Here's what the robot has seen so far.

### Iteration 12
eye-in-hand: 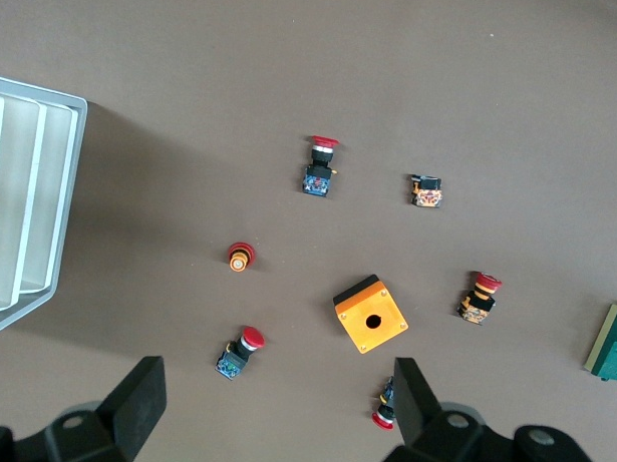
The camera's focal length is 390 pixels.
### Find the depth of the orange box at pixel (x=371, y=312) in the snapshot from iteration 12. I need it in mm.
Approximately 535 mm

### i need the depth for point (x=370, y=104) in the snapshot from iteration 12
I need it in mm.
Approximately 538 mm


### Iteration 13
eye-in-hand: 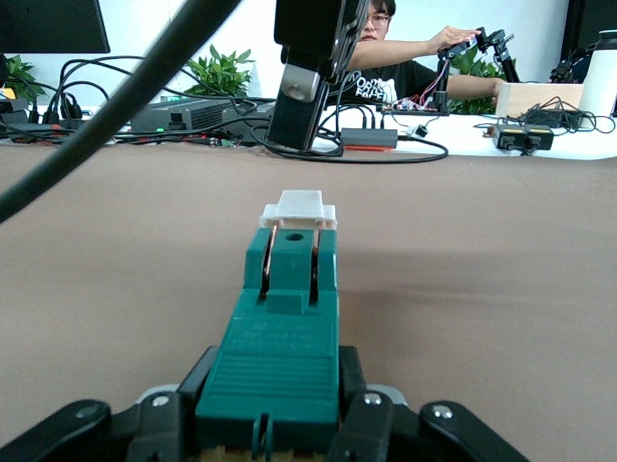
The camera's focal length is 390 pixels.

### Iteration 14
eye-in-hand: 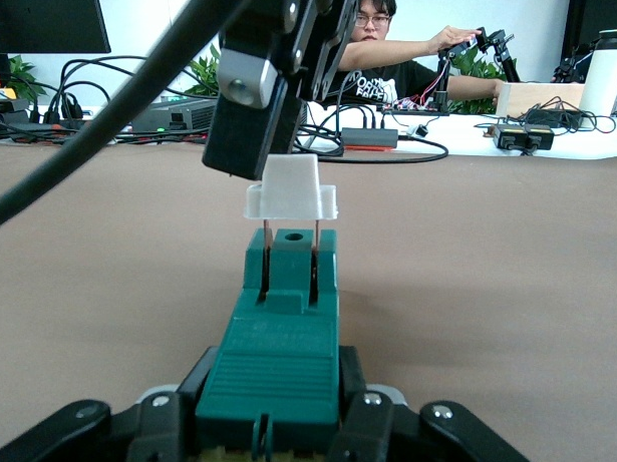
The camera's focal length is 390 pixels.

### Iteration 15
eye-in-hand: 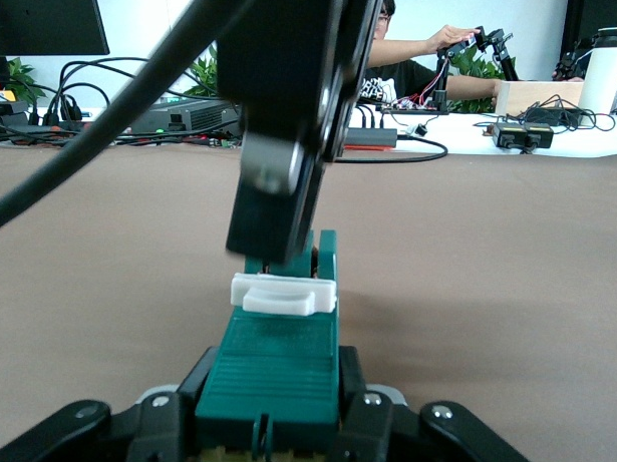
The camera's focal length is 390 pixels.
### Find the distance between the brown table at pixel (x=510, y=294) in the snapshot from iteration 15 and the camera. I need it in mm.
Approximately 229 mm

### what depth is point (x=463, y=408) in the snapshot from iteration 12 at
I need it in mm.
Approximately 649 mm

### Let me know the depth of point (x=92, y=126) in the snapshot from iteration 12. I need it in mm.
Approximately 521 mm

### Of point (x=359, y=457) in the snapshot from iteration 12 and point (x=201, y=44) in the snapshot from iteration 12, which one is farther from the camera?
Point (x=359, y=457) in the snapshot from iteration 12

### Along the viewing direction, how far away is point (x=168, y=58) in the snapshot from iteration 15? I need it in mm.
Approximately 88 mm

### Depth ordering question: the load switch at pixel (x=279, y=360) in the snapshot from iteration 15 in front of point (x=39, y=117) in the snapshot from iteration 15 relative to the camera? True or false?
True

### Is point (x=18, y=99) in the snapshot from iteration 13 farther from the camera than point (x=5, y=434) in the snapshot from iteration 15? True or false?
True

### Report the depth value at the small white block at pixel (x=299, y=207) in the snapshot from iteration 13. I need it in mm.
Approximately 212 mm

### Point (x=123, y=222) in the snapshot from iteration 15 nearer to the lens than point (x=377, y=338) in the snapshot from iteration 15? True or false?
False

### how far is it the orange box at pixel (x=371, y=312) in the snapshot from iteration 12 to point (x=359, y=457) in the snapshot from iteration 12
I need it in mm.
Approximately 304 mm

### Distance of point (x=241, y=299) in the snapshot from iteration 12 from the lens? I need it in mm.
Approximately 585 mm

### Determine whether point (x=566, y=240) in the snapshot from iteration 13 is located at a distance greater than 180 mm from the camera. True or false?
True

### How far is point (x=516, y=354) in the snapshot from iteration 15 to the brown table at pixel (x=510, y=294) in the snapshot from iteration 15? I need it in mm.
Approximately 57 mm

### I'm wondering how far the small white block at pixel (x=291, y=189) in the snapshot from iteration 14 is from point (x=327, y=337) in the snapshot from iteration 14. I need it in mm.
Approximately 66 mm

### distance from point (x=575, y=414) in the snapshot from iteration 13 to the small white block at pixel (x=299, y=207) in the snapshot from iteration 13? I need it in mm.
Approximately 152 mm

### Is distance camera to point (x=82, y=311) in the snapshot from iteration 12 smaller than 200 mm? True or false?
False

